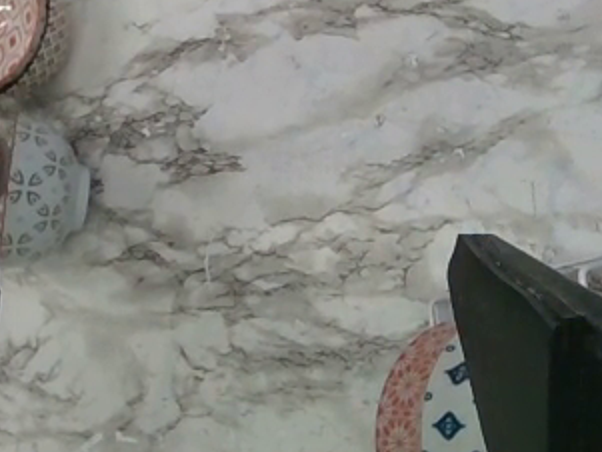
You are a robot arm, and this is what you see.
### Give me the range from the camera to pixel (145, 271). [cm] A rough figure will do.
58 centimeters

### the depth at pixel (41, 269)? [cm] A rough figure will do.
62 centimeters

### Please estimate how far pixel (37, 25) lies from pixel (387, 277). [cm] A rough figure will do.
31 centimeters

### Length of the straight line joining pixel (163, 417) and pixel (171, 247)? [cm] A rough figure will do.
12 centimeters

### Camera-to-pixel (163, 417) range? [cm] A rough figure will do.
56 centimeters

